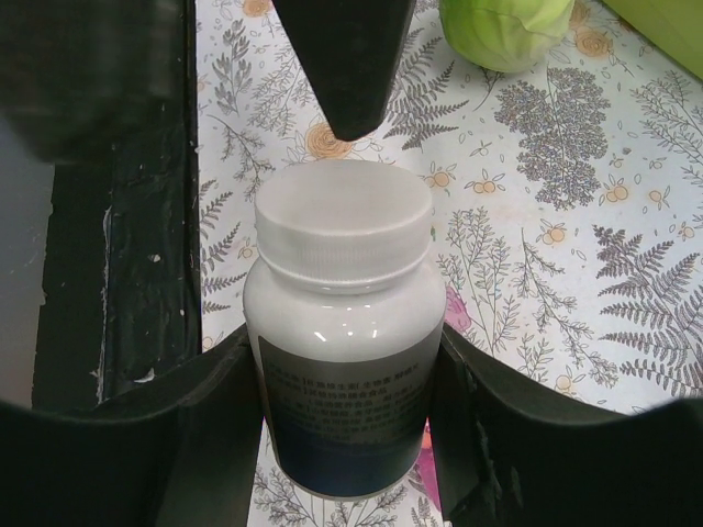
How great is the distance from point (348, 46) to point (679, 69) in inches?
14.56

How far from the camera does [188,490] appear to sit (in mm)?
72

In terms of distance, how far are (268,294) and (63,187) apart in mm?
371

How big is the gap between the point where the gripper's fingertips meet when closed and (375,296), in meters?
0.061

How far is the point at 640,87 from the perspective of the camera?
1.130 feet

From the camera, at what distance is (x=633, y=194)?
317 millimetres

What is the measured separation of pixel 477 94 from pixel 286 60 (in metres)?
0.173

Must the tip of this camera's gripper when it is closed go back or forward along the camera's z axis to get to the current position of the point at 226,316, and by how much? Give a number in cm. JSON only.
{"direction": "forward", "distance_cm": 17.1}

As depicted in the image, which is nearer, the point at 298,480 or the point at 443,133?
the point at 298,480

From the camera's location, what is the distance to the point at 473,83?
0.362 metres

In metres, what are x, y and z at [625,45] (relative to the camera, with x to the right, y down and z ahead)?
(0.230, -0.187, 0.358)

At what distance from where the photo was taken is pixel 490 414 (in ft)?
0.252

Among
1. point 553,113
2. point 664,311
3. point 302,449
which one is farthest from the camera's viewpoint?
point 553,113

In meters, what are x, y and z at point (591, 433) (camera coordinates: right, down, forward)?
(0.025, 0.017, 0.045)

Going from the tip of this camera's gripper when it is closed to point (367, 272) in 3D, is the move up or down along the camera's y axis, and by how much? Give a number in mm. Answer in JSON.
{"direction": "up", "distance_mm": 18}

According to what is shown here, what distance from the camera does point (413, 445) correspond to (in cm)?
11.9

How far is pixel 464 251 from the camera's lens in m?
0.317

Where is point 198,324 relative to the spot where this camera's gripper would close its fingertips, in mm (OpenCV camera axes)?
(-114, 23, 174)

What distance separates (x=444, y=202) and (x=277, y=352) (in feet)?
0.852

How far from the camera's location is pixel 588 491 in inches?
2.03

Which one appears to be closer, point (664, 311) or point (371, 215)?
point (371, 215)

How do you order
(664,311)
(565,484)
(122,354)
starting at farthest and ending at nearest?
(122,354)
(664,311)
(565,484)

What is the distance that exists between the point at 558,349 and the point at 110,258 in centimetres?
34.5

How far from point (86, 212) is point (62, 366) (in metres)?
0.128

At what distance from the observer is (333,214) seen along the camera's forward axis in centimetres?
8.6

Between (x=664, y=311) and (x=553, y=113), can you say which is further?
(x=553, y=113)

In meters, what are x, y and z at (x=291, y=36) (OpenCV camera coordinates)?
(-0.016, -0.061, 0.113)
